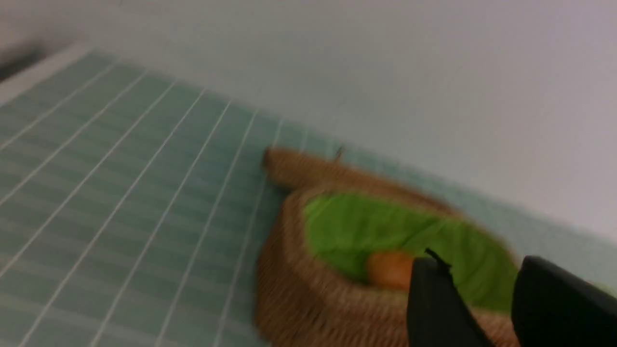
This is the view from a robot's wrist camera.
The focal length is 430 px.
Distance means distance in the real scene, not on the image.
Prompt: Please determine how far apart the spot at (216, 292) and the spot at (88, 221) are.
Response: about 15.6 cm

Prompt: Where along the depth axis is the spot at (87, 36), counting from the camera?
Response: about 75.1 cm

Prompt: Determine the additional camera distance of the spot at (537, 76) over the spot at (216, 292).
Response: about 26.1 cm

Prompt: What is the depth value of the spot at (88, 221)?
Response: about 46.2 cm

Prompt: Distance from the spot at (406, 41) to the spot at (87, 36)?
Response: about 54.0 cm

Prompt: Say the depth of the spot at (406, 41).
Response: about 70.2 cm

